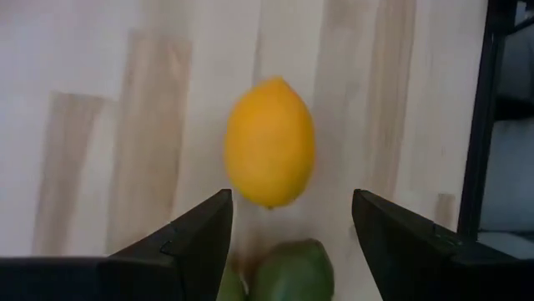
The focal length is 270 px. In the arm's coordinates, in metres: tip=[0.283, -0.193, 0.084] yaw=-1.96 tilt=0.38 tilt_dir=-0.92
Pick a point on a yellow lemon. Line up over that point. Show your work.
Yellow lemon: at (270, 143)
Spot straight below the gripper: (274, 186)
Error right in the image: about -0.003 m
Error up in the image: about 0.023 m
Image right, in the arm's axes = (cos(yaw), sin(yaw)) = (cos(-1.96), sin(-1.96)) = (-0.379, -0.925)
Image up, in the arm's axes = (-sin(yaw), cos(yaw)) = (0.925, -0.379)
Move = error right * image right + error up * image up = -0.003 * (-0.379, -0.925) + 0.023 * (0.925, -0.379) = (0.022, -0.006) m
Target = tip + move = (0.283, -0.193) + (0.022, -0.006) = (0.305, -0.199) m
Length of the move = sqrt(0.022^2 + (-0.006)^2) = 0.023 m
Lined up to begin with (within 0.02 m)? 0.023 >= 0.02, so no
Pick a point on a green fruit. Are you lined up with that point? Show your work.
Green fruit: at (291, 267)
Spot straight below the gripper: (274, 186)
Error right in the image: about 0.013 m
Error up in the image: about -0.052 m
Image right, in the arm's axes = (cos(yaw), sin(yaw)) = (cos(-1.96), sin(-1.96)) = (-0.379, -0.925)
Image up, in the arm's axes = (-sin(yaw), cos(yaw)) = (0.925, -0.379)
Move = error right * image right + error up * image up = 0.013 * (-0.379, -0.925) + (-0.052) * (0.925, -0.379) = (-0.053, 0.008) m
Target = tip + move = (0.283, -0.193) + (-0.053, 0.008) = (0.230, -0.185) m
Length of the move = sqrt((-0.053)^2 + 0.008^2) = 0.054 m
Lined up (within 0.02 m)? 0.054 >= 0.02, so no
